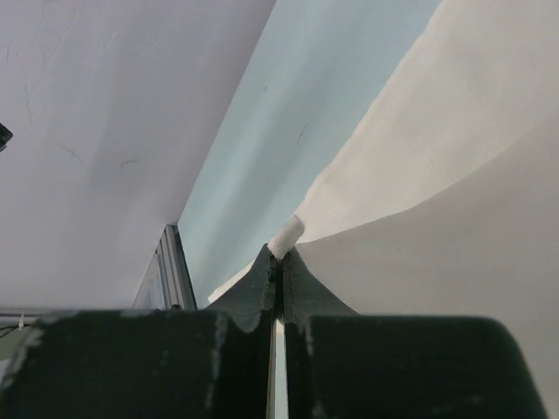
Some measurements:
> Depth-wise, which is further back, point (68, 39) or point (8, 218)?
Point (8, 218).
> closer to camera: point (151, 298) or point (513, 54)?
Point (513, 54).
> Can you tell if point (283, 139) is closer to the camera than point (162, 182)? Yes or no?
Yes.
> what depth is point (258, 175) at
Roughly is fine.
459 millimeters.
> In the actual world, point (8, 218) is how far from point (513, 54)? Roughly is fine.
763 millimeters.
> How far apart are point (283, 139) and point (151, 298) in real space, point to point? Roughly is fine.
490 millimeters.
